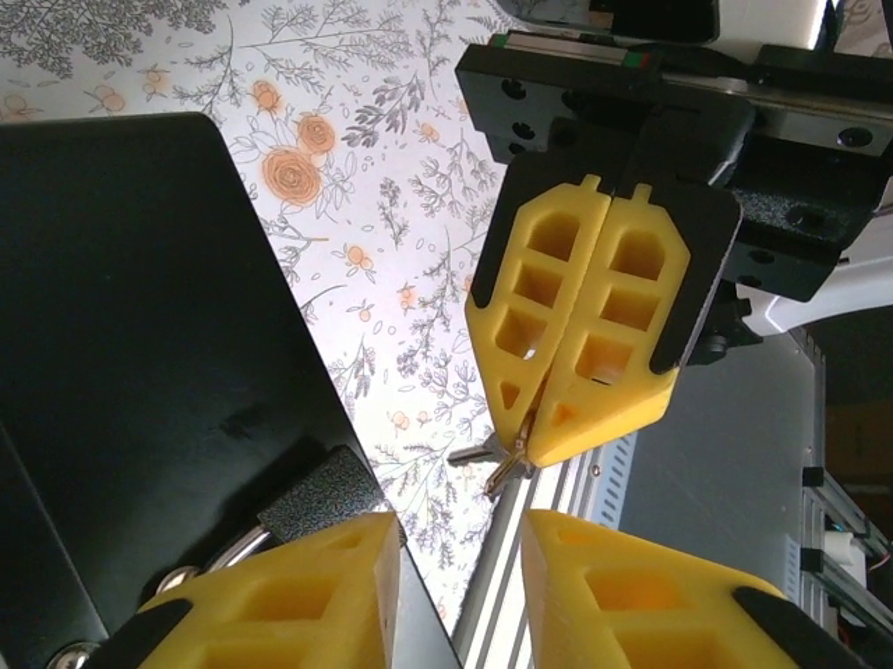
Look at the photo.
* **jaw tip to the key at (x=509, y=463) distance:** 3 centimetres
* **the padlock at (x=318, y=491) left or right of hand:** left
